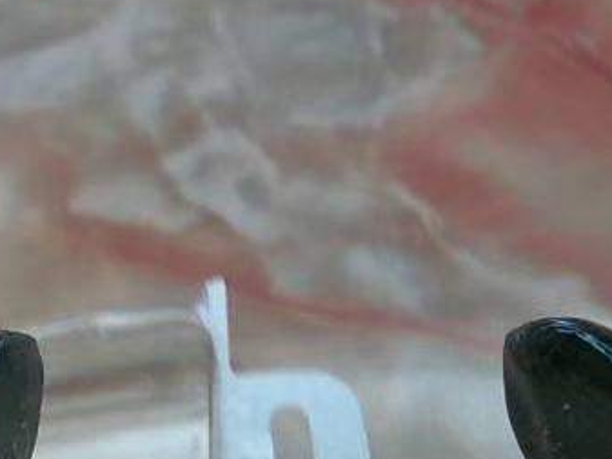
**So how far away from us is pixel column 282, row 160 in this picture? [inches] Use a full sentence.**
Pixel column 282, row 160 lies at roughly 7.4 in from the camera.

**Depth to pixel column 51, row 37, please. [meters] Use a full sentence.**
Pixel column 51, row 37 has a depth from the camera of 0.263 m.

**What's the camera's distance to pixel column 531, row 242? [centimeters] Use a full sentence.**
From the lens, pixel column 531, row 242 is about 15.7 cm away.

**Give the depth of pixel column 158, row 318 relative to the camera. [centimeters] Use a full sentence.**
Pixel column 158, row 318 lies at roughly 15.3 cm from the camera.

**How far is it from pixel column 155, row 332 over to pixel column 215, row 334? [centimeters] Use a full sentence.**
Pixel column 155, row 332 and pixel column 215, row 334 sit about 1.3 cm from each other.

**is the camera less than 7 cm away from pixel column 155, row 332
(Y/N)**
N

